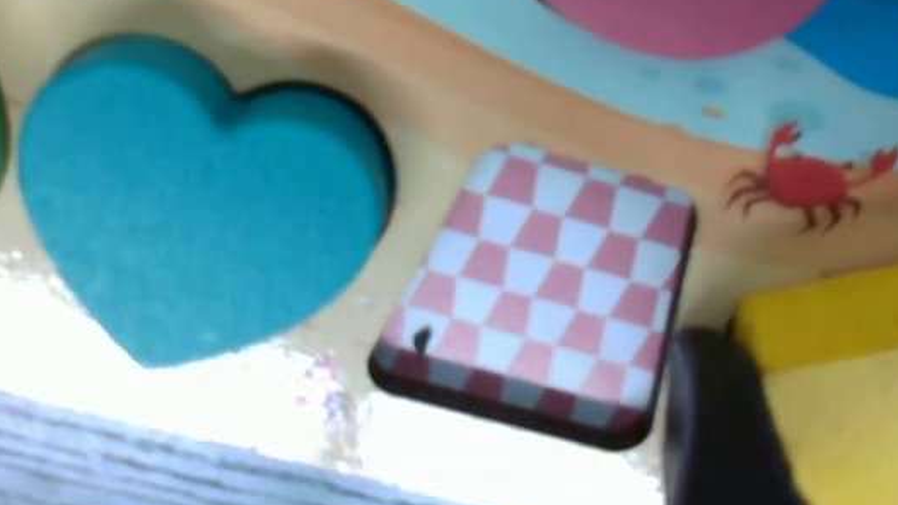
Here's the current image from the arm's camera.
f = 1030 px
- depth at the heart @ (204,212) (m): 0.101
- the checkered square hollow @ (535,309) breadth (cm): 2.7
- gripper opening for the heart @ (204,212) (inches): 1.3
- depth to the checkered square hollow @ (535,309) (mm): 115
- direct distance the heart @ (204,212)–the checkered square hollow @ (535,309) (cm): 3.8
